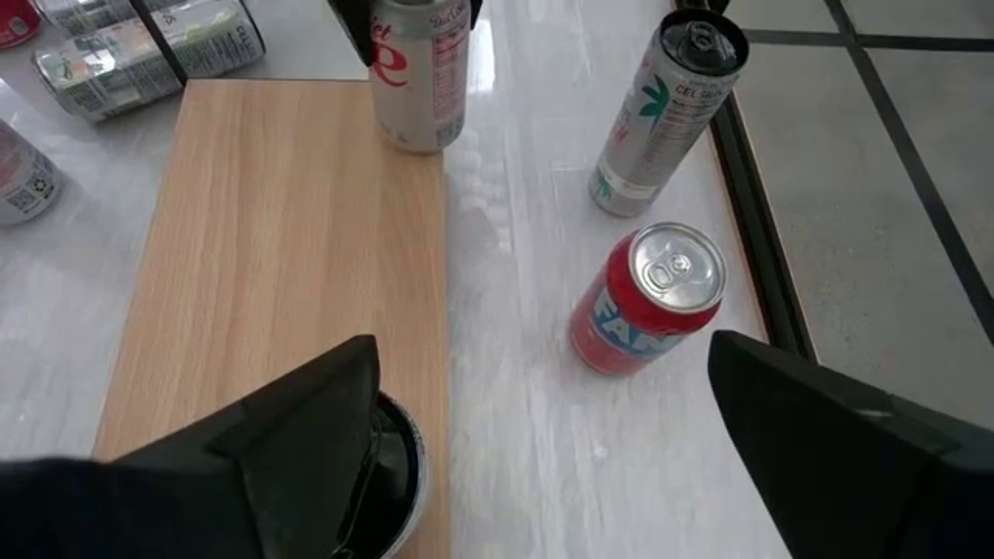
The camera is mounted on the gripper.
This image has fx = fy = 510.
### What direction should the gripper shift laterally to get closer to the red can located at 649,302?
right

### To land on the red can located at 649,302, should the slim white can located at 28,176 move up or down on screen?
down

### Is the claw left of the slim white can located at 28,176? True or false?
false

